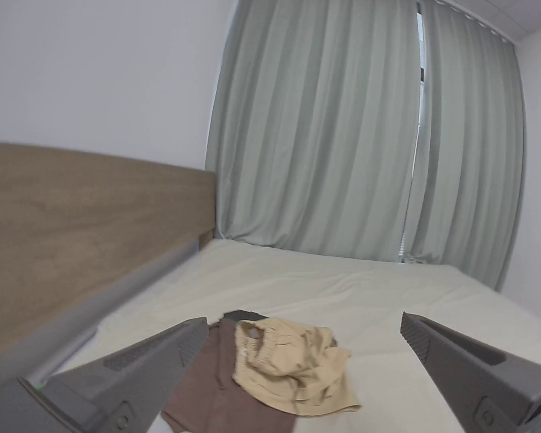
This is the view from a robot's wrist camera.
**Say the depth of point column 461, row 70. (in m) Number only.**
1.060

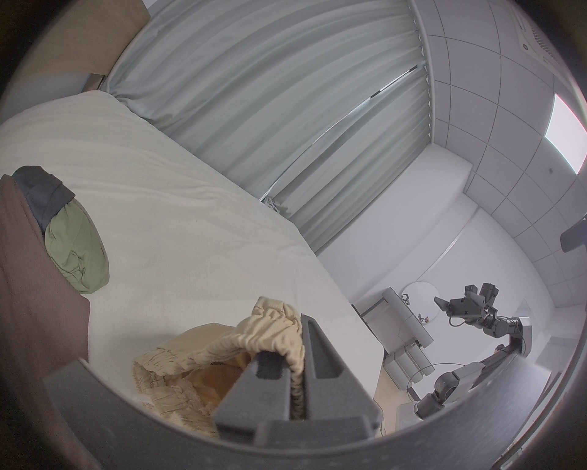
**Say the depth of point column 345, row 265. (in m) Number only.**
2.186

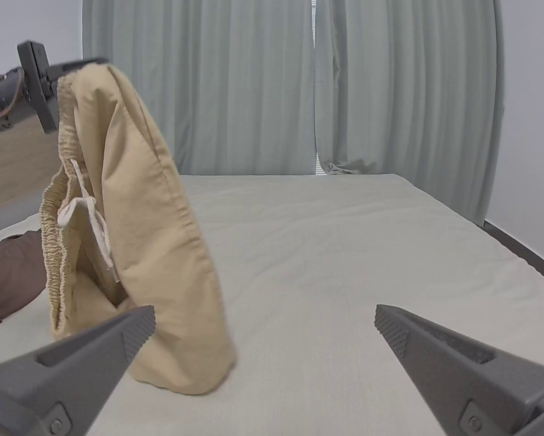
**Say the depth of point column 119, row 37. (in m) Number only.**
1.068

